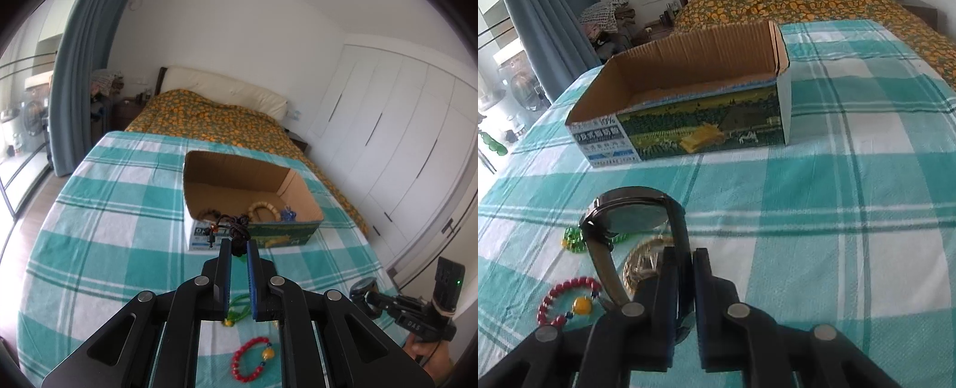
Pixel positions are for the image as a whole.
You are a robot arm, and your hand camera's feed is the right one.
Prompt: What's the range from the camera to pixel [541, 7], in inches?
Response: 49.5 inches.

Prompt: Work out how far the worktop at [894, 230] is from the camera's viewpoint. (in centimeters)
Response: 21.1 centimeters.

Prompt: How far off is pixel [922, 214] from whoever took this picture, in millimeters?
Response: 210 millimeters.

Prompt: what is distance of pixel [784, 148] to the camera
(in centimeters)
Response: 31.2 centimeters.

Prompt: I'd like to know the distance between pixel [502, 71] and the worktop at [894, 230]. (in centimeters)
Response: 311.8 centimeters.

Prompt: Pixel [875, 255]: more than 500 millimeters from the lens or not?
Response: No.

